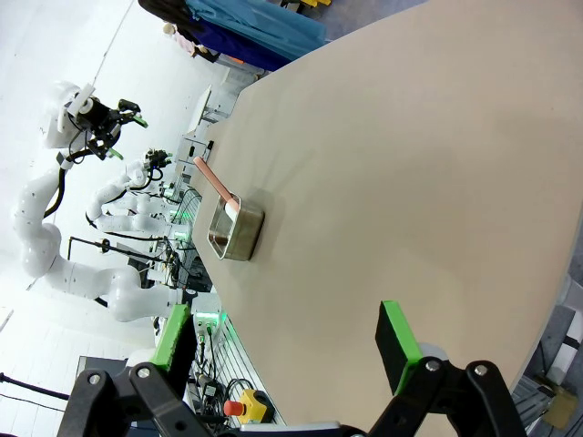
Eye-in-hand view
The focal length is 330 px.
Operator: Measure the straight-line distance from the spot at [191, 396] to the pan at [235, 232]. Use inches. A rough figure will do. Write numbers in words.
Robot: Thirty-five inches.
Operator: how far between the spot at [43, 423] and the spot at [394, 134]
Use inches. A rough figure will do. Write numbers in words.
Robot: One hundred forty-five inches.
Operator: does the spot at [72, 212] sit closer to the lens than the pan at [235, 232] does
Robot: No.
